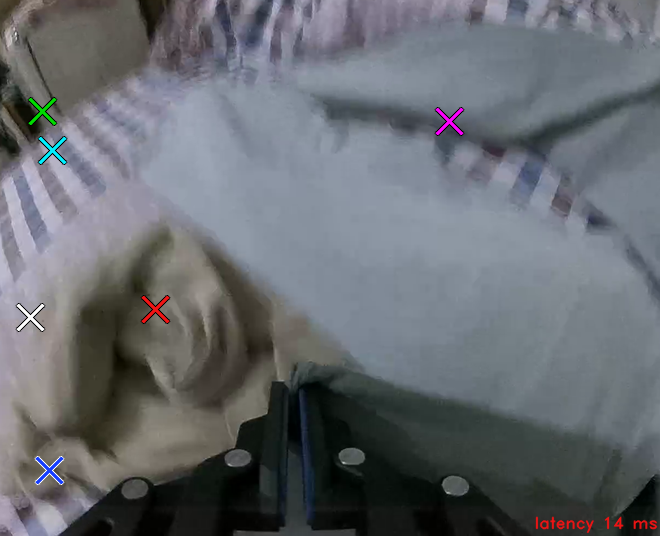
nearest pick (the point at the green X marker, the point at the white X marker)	point at the white X marker
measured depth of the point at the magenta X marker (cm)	33.6
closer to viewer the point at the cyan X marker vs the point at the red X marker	point at the red X marker
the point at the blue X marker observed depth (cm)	14.9
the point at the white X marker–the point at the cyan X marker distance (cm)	34.7
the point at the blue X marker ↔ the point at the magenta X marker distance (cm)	50.2
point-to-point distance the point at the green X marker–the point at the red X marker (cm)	102.9
